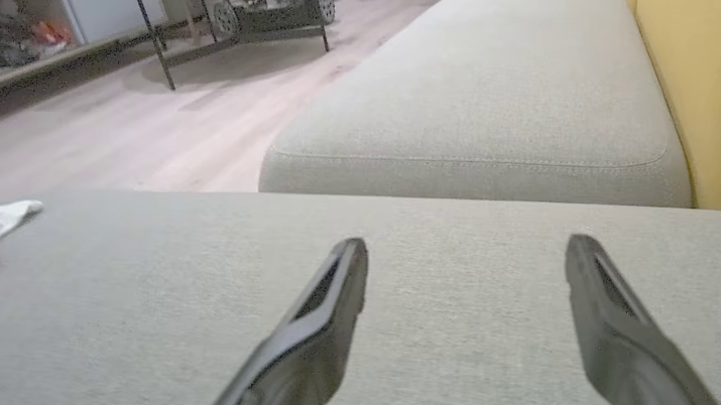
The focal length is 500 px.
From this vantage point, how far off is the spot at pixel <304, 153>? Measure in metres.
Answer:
The spot at pixel <304, 153> sits about 0.673 metres away.
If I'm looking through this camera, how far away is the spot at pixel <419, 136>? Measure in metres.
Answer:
Roughly 0.623 metres from the viewpoint.
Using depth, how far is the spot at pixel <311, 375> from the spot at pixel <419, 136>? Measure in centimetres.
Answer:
It comes to 56.0 centimetres.
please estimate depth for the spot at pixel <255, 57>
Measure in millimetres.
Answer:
I'd say 2589 millimetres.
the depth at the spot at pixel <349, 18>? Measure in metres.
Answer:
It's 3.142 metres away.
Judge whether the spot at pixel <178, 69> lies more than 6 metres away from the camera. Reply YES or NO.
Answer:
NO
